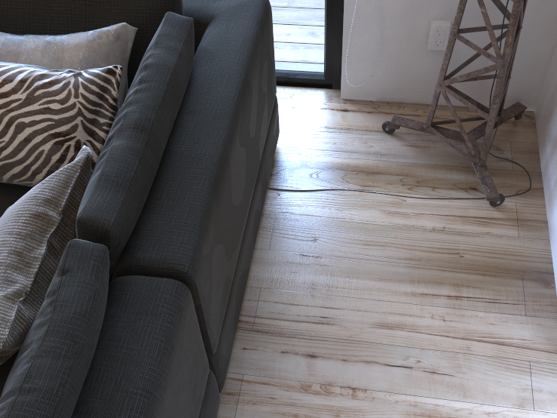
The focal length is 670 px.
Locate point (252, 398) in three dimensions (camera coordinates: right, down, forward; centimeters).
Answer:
(-7, 50, 174)

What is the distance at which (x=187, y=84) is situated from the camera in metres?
1.66

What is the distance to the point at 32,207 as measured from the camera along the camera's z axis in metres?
1.34

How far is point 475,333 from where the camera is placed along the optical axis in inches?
72.2

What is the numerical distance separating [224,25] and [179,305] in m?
0.88

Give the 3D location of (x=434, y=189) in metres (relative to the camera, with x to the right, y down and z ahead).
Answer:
(0.51, -0.06, 2.18)

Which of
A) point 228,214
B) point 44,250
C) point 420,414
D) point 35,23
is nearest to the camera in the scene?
point 44,250

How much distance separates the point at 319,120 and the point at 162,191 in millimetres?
1096

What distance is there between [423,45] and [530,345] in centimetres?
104

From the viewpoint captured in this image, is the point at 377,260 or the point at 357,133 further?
the point at 357,133

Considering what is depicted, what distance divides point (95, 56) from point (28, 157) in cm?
31

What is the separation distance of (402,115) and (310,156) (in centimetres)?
39

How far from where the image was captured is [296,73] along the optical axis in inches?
100

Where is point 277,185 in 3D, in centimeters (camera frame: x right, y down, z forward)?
(0, -8, 223)

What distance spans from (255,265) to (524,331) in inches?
30.8

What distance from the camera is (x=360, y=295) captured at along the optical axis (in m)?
1.93

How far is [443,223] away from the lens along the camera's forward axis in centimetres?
209

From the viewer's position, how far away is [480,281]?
1.94m

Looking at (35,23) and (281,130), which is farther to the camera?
(281,130)

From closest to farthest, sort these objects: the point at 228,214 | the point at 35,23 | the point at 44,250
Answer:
the point at 44,250, the point at 228,214, the point at 35,23

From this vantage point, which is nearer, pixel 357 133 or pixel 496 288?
pixel 496 288

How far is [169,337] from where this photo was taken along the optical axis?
1.23 m

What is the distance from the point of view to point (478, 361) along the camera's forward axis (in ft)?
5.84
